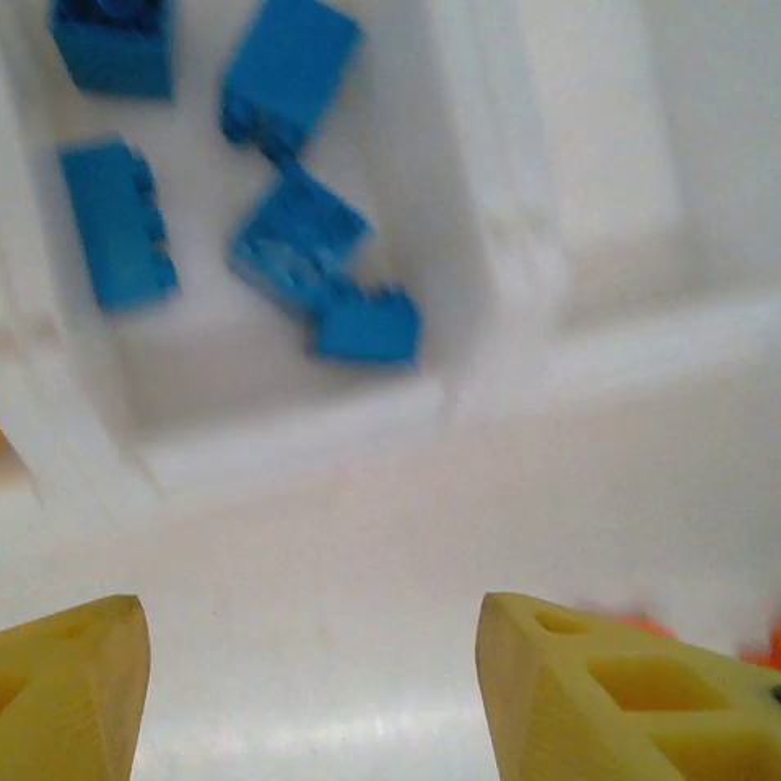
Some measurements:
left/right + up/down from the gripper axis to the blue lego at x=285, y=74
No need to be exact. Shift 1 centimetre to the left and 7 centimetres up.
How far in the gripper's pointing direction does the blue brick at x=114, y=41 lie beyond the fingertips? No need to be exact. Still 13 centimetres.
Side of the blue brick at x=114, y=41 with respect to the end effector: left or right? Left, judging by the image.
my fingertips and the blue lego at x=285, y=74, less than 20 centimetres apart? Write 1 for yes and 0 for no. 1
